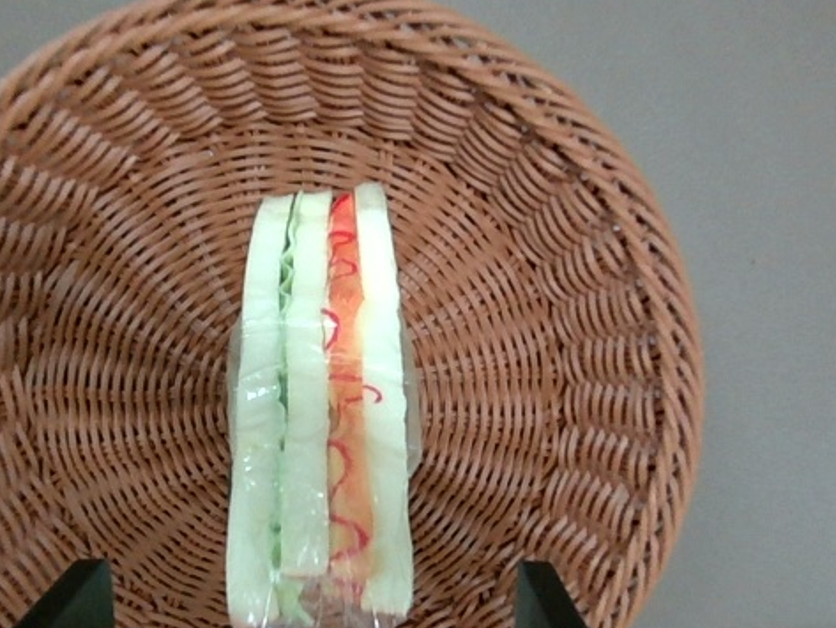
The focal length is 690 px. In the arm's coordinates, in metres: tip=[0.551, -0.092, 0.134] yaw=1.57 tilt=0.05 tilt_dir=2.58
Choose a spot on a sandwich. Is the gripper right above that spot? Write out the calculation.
Sandwich: at (322, 398)
Spot straight below the gripper: (321, 550)
Error right in the image ≈ 0.000 m
Error up in the image ≈ 0.036 m
Image right, in the arm's axes = (cos(yaw), sin(yaw)) = (cos(1.57), sin(1.57)) = (0.001, 1.000)
Image up, in the arm's axes = (-sin(yaw), cos(yaw)) = (-1.000, 0.001)
Move = error right · image right + error up · image up = 0.000 · (0.001, 1.000) + 0.036 · (-1.000, 0.001) = (-0.036, 0.000) m
Target = tip + move = (0.551, -0.092) + (-0.036, 0.000) = (0.515, -0.092) m
Distance to move = √((-0.036)² + 0.000²) = 0.036 m
Lined up (within 0.02 m)? 0.036 ≥ 0.02, so no
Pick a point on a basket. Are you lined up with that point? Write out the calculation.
Basket: at (15, 326)
Spot straight below the gripper: (321, 550)
Error right in the image ≈ -0.124 m
Error up in the image ≈ 0.050 m
Image right, in the arm's axes = (cos(yaw), sin(yaw)) = (cos(1.57), sin(1.57)) = (0.001, 1.000)
Image up, in the arm's axes = (-sin(yaw), cos(yaw)) = (-1.000, 0.001)
Move = error right · image right + error up · image up = -0.124 · (0.001, 1.000) + 0.050 · (-1.000, 0.001) = (-0.050, -0.124) m
Target = tip + move = (0.551, -0.092) + (-0.050, -0.124) = (0.501, -0.216) m
Distance to move = √((-0.050)² + (-0.124)²) = 0.134 m
Lined up (within 0.02 m)? 0.134 ≥ 0.02, so no
